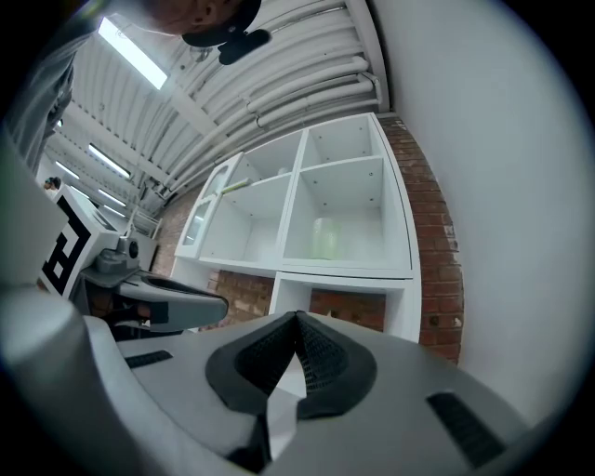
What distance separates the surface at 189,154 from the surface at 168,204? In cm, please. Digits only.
226.8

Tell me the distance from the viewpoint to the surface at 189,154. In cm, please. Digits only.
138.6

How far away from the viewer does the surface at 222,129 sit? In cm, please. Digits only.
108.8

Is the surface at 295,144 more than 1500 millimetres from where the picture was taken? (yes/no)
no

